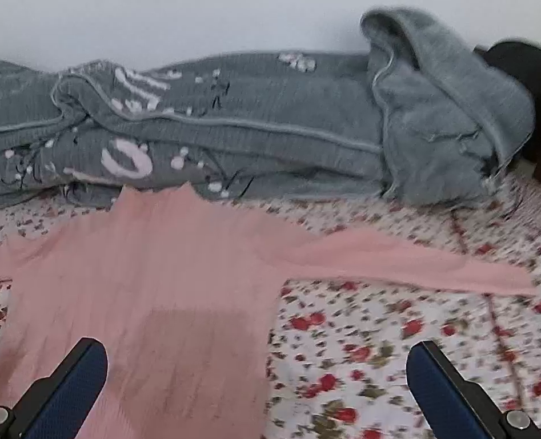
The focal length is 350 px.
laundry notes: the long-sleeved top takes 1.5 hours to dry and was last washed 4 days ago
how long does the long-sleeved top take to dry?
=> 1.5 hours
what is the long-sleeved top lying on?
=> a floral sheet
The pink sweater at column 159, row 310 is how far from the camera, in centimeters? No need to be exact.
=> Around 40 centimetres
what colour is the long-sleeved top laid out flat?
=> pink
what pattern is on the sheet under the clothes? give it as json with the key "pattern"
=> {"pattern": "floral"}
